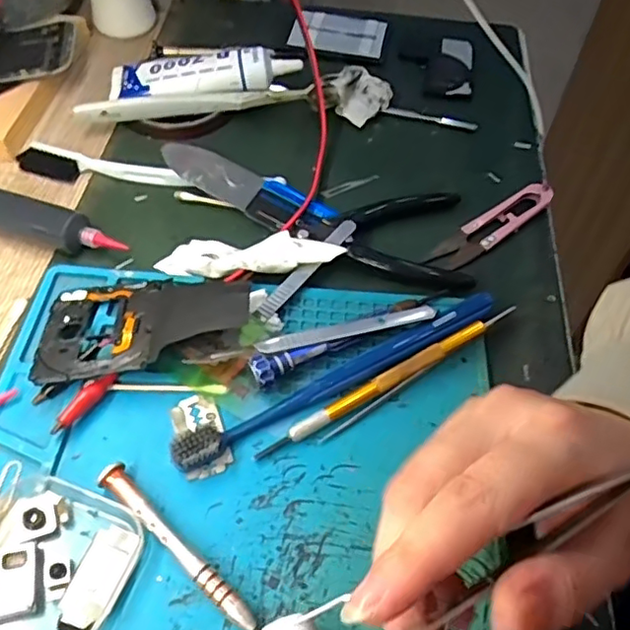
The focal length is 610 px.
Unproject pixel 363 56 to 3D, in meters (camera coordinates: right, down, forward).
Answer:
(0.039, -0.207, 0.481)

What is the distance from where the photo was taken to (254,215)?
378 mm

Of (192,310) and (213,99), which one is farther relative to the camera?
(213,99)

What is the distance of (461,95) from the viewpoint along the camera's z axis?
0.455 metres

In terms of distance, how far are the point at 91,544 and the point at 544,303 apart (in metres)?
0.266

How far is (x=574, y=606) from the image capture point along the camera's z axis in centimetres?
17.3

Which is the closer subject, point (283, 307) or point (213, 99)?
point (283, 307)

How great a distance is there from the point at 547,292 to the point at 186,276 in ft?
0.691

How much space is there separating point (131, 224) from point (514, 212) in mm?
244

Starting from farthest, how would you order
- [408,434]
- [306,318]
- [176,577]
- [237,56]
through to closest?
[237,56]
[306,318]
[408,434]
[176,577]

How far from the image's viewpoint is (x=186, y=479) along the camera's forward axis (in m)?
0.285

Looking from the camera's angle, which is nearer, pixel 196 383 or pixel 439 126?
pixel 196 383

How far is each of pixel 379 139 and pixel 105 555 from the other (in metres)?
0.319

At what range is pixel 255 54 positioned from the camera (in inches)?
16.55

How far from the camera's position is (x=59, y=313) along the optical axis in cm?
32.7

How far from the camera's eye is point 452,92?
1.506 ft

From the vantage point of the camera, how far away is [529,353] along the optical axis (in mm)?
328

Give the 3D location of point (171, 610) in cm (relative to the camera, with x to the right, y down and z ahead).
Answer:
(-5.9, 12.2, 25.3)

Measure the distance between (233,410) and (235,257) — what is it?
91 mm

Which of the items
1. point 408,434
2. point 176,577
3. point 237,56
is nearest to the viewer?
point 176,577

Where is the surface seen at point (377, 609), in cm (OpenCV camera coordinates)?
(1.7, 7.9, 16.2)

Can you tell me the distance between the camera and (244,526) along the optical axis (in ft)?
0.895

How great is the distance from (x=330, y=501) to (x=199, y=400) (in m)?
0.082
